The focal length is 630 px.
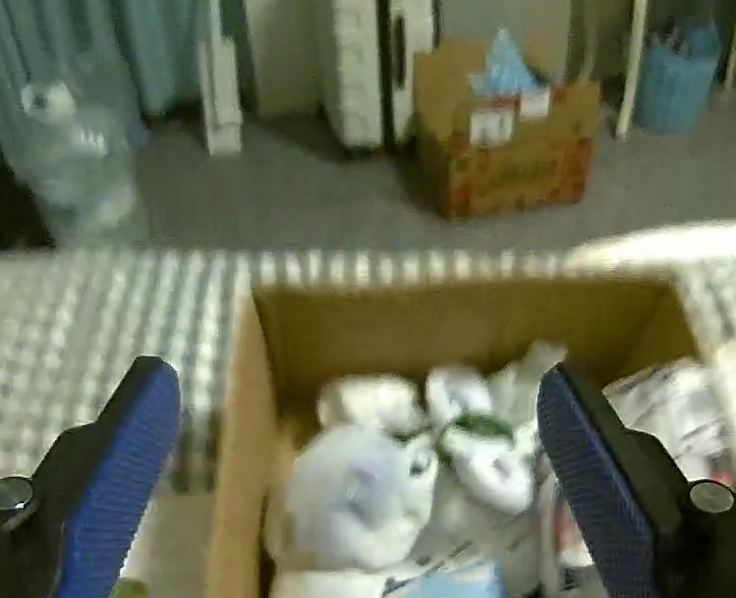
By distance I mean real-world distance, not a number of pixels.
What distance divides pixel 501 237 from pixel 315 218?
470 mm

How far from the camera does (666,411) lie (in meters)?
0.226

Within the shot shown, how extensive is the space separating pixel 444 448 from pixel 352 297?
82 mm

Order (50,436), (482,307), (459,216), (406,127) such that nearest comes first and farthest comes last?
(482,307)
(50,436)
(459,216)
(406,127)

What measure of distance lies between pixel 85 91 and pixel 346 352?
1681mm

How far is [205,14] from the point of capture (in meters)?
1.693

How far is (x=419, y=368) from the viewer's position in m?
0.339

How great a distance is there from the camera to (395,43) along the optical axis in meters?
1.493

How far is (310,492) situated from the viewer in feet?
0.818

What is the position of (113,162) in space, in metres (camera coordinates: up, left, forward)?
(0.310, 0.603, 1.376)

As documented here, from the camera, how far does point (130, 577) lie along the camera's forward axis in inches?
11.60

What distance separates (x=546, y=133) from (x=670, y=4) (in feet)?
3.055

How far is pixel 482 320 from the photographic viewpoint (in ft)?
1.028

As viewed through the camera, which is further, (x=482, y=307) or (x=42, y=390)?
(x=42, y=390)

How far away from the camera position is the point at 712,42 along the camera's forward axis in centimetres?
167.2

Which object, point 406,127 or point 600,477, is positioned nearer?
point 600,477

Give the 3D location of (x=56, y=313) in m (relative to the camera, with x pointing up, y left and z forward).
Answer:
(-0.015, 0.218, 0.405)

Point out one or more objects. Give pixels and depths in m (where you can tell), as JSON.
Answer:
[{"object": "open cardboard box", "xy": [247, 502]}, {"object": "pale blue plush toy", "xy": [354, 492], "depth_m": 0.250}, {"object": "green band", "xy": [472, 425]}]
